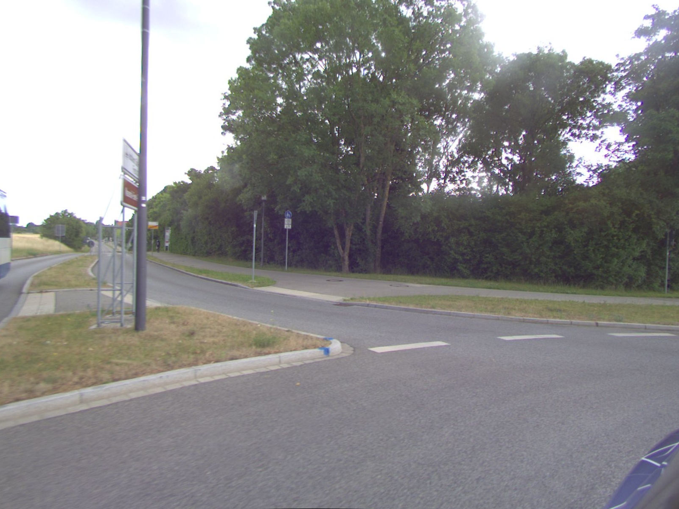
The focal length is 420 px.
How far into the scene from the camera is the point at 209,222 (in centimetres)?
3425

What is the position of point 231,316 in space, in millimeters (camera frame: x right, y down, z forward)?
(-2042, 1111, 7812)

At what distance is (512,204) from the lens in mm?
19685

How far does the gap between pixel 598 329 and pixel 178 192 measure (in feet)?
139

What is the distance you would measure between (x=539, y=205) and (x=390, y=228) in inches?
341

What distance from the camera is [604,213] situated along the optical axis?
18377mm

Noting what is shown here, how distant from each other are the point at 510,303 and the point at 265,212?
60.1 feet

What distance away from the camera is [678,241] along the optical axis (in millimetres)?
19143

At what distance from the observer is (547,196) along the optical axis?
62.1 ft

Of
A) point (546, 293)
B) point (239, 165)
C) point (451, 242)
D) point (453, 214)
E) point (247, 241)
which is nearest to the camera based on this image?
point (546, 293)

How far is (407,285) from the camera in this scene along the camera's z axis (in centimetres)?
1668

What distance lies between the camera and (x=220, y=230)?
107ft

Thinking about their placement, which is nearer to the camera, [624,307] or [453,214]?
[624,307]

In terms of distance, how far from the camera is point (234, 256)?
102 feet

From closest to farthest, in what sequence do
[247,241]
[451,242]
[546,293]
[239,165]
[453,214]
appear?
[546,293]
[239,165]
[451,242]
[453,214]
[247,241]

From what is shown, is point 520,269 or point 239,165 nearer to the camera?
point 239,165

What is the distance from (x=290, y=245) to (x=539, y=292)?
16.2 m

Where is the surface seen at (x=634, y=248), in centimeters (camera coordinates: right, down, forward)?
(1214, -24, 1807)

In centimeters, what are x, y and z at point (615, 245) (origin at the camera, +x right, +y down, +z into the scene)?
(1153, -38, 1830)

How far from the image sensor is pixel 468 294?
1428cm

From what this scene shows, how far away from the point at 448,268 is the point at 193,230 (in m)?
25.5

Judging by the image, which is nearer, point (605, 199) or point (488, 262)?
point (605, 199)

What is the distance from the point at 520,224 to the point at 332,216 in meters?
8.70
